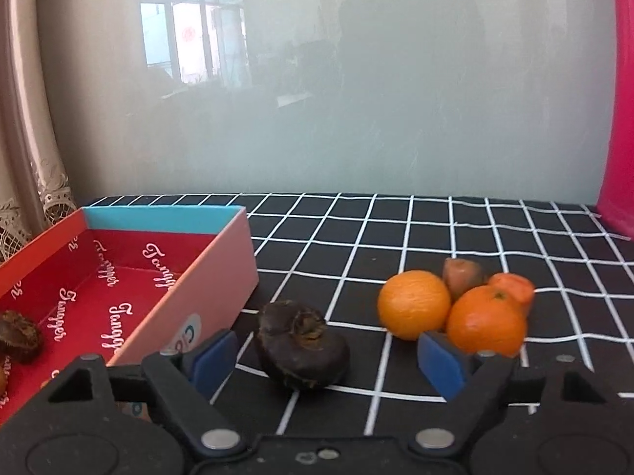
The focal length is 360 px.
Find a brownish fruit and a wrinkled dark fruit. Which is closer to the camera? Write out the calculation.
Brownish fruit: at (462, 276), depth ≈ 19.7 cm
Wrinkled dark fruit: at (304, 347), depth ≈ 16.6 cm
Comparison: 16.6 < 19.7
Closer: wrinkled dark fruit
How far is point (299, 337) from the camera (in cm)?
17.0
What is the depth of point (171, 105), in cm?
42.5
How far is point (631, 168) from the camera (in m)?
0.25
